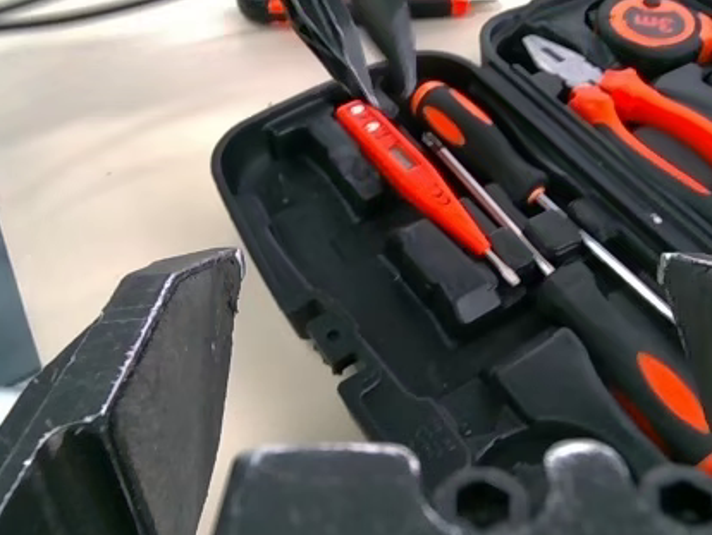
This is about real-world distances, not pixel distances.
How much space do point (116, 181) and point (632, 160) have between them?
238 mm

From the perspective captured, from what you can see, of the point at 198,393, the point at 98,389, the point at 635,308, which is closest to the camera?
the point at 98,389

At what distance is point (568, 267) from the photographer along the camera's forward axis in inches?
9.95

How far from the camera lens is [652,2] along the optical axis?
1.144ft

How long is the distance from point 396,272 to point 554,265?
6.4cm

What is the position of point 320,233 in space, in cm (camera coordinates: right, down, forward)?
(-1.4, -1.5, 29.8)

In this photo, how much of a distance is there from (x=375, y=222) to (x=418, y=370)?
7.4 cm

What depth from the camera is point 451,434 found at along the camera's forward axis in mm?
222

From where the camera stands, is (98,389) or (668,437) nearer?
(98,389)

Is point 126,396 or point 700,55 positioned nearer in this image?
point 126,396

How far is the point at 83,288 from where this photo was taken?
0.297m

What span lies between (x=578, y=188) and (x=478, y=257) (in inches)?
2.25

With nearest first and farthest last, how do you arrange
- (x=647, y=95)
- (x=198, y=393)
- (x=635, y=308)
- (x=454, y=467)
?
(x=198, y=393), (x=454, y=467), (x=635, y=308), (x=647, y=95)

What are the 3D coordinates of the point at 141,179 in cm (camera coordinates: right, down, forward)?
(-10.1, -4.2, 33.4)

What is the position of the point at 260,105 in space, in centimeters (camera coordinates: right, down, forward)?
(-4.9, -8.5, 36.2)

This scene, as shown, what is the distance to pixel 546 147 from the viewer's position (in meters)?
0.295

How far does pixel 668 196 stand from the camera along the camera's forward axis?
26.6 cm

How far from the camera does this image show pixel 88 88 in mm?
379

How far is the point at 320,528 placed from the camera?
47mm

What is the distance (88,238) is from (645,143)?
25.5 cm

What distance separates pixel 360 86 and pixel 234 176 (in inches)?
2.66

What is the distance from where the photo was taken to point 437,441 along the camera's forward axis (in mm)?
220
